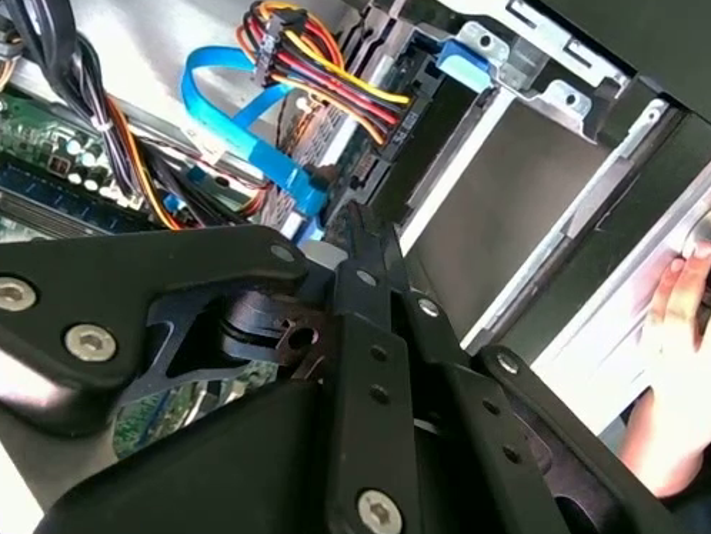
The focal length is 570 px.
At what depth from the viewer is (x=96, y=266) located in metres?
0.086

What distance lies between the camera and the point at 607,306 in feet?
1.436

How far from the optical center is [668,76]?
172 mm

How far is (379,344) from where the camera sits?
0.101 metres

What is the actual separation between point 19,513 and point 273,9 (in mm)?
161

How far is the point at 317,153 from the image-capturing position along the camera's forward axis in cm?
21.9

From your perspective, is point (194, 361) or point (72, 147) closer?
point (194, 361)

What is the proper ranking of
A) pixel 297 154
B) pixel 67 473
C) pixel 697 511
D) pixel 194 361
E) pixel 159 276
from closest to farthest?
pixel 67 473 < pixel 159 276 < pixel 194 361 < pixel 297 154 < pixel 697 511

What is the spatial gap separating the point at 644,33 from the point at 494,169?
0.441ft

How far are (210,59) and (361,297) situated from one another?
0.108m

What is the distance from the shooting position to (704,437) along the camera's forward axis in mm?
482

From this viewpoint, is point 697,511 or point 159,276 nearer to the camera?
point 159,276

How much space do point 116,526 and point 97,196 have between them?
11.42 inches

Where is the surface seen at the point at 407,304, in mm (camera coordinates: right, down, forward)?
(12, 9, 133)

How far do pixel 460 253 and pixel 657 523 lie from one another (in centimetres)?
20.5

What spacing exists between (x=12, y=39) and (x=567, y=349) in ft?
1.371

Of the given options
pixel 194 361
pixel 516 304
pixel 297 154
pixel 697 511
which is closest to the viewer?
pixel 194 361

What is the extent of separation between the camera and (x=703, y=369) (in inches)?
16.00

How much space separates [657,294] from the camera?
42.4cm

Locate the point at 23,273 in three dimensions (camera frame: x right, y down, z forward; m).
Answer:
(-0.047, 0.001, 0.077)

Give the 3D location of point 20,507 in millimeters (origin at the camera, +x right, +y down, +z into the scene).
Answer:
(-40, 29, 64)

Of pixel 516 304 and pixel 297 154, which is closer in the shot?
pixel 516 304

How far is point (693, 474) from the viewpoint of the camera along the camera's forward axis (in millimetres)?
572
